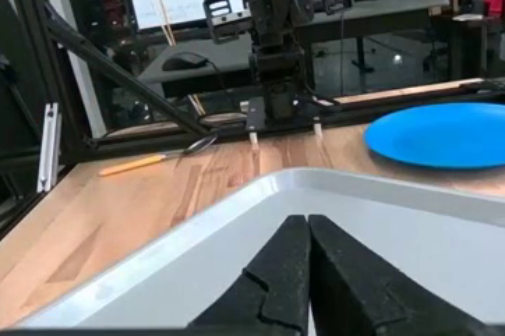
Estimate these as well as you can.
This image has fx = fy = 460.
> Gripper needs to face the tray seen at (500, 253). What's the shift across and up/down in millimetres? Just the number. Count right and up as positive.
[+182, -156]
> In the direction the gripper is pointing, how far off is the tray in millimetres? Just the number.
231
